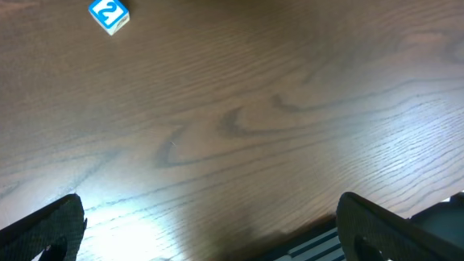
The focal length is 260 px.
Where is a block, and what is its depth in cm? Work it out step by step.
Position in the image: (109, 11)
Opposite edges: (98, 22), (121, 2)
Size in the image = sqrt((121 - 98)**2 + (22 - 2)**2) = 30 px
True size ~ 3.1 cm
Depth = focal length * true size / size in the image = 260 * 3.1 / 30 = 26.9 cm
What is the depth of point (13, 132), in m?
0.285
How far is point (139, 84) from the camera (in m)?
0.313
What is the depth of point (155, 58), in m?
0.315
